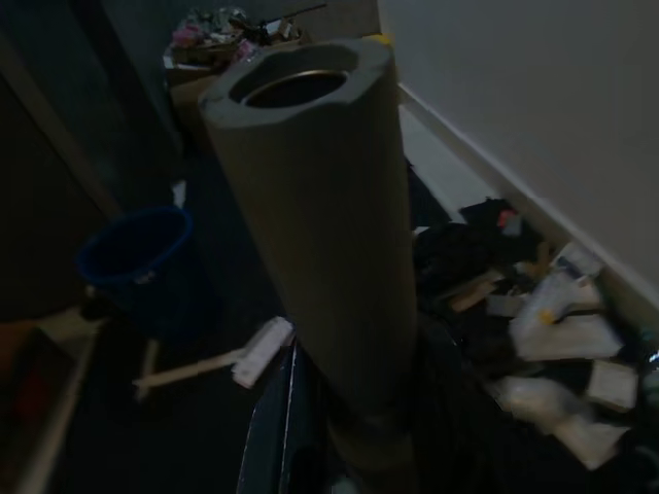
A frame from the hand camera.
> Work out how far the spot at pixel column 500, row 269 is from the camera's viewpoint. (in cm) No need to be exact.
98
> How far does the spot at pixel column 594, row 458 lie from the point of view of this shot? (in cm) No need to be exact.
64
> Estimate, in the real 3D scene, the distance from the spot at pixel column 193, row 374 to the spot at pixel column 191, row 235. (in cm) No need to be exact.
32
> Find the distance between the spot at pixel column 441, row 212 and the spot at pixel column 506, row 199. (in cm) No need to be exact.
18
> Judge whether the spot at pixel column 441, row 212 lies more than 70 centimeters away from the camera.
Yes
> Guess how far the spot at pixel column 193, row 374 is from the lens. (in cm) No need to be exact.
96
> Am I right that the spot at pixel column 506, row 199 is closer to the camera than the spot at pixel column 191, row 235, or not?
No
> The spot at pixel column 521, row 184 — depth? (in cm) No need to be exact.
109
